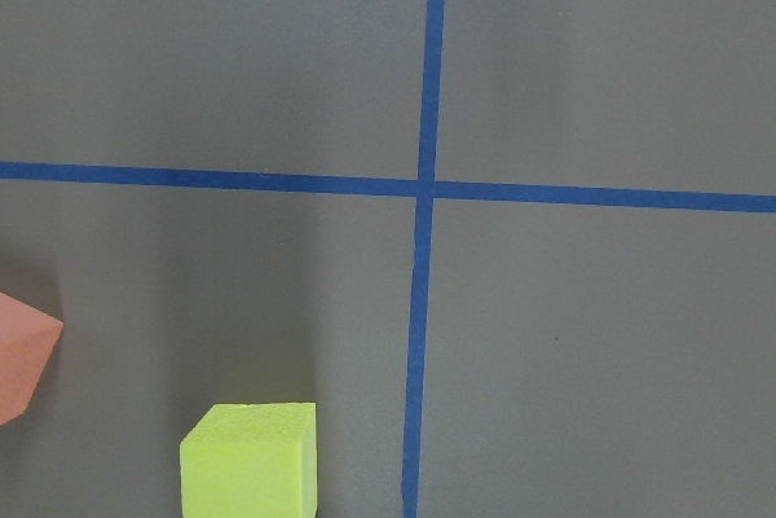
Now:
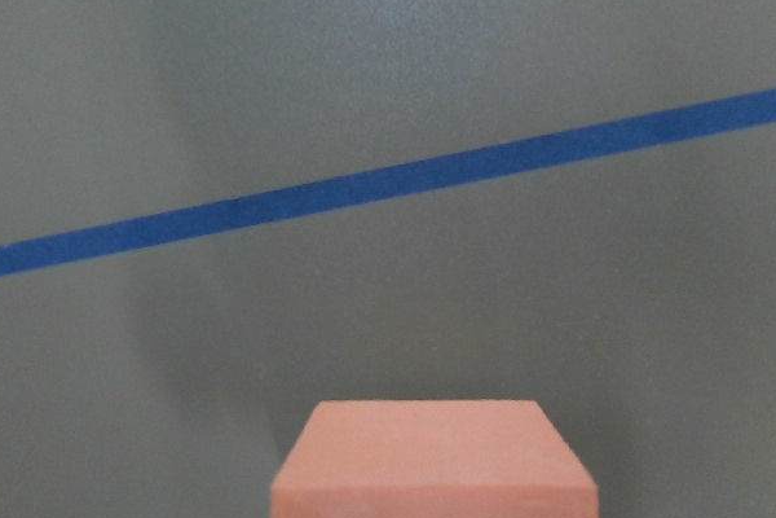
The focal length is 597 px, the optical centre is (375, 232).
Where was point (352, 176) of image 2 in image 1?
[10, 163]
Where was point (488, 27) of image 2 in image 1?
[97, 101]
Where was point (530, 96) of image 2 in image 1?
[111, 144]
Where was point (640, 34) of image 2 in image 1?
[174, 125]
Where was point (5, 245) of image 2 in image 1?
out of view
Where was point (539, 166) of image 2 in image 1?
[108, 181]
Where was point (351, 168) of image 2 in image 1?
[10, 158]
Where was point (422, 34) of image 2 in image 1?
[62, 96]
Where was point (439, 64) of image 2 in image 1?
[68, 114]
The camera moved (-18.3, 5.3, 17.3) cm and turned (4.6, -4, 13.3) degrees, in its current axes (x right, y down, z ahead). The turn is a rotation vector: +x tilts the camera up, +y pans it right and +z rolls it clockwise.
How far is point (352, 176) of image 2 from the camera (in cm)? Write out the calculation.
Match in image 1: (10, 163)
Lens distortion: small
With the camera's turn undone = (10, 163) rotated by (-4.6, 4, -13.3) degrees = (65, 290)
Disparity in x = 65 − 352 = -287 px
Pixels from centre = 65 − 375 = -310 px
Depth = (focal length × move right − pixels from centre × move ahead) / disparity = (597 × (-18.3) − (-310) × 17.3) / (-287) = (-10925.1 − (-5363)) / (-287) = -5562.1 / (-287) = 19.4 cm
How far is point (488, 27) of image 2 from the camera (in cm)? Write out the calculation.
Match in image 1: (97, 101)
Lens distortion: small
With the camera's turn undone = (97, 101) rotated by (-4.6, 4, -13.3) degrees = (132, 213)
Disparity in x = 132 − 488 = -356 px
Pixels from centre = 132 − 375 = -243 px
Depth = (focal length × move right − pixels from centre × move ahead) / disparity = (597 × (-18.3) − (-243) × 17.3) / (-356) = (-10925.1 − (-4203.9)) / (-356) = -6721.2 / (-356) = 18.9 cm
